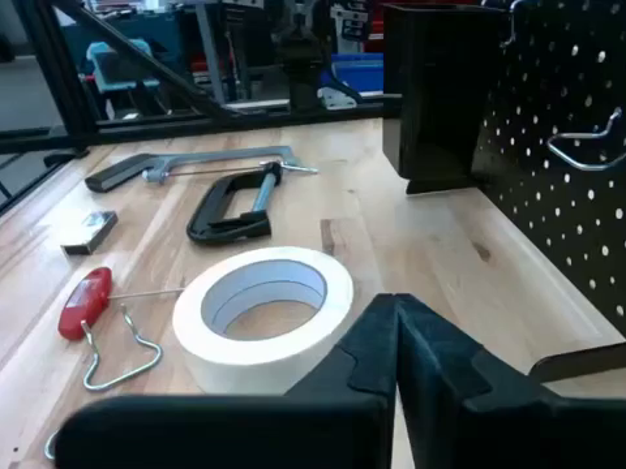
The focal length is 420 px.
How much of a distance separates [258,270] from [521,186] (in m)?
0.23

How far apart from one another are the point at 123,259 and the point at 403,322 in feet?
1.23

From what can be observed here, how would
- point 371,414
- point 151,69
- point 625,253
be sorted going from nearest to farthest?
1. point 371,414
2. point 625,253
3. point 151,69

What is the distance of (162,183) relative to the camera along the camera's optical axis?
55.4 cm

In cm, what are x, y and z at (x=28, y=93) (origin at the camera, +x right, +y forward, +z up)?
(-253.5, 400.6, 126.8)

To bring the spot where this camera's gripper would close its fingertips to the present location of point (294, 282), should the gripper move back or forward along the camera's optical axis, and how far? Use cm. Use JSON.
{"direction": "forward", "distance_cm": 21.1}

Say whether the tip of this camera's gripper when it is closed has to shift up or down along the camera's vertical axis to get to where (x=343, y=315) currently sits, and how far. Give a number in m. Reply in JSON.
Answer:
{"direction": "down", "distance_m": 0.030}

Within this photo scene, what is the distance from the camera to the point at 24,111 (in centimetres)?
404.9

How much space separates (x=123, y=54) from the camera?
64.9cm

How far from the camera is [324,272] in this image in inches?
11.43

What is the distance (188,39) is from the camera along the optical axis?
254.7 cm

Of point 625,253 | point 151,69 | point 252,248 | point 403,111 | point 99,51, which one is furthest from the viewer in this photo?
point 99,51

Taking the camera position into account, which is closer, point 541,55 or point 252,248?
point 541,55

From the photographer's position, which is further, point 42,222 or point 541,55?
point 42,222

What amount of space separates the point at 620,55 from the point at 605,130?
0.140ft

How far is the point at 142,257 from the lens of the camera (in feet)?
1.33

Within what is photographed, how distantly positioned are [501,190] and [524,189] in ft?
0.14

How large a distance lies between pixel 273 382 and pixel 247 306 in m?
0.10

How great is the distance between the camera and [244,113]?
705 millimetres

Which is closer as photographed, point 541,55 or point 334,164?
point 541,55

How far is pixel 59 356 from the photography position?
12.06 inches

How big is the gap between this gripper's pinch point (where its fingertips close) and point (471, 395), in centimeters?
5.2

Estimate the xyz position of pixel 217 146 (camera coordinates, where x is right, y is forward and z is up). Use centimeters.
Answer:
(-14.4, 66.0, 13.5)

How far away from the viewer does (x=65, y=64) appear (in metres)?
0.66

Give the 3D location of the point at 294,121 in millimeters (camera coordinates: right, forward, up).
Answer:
(-29, 710, 189)

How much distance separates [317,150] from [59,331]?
391 millimetres

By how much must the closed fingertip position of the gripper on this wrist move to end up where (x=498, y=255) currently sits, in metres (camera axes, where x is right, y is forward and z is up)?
(0.137, 0.235, 0.001)
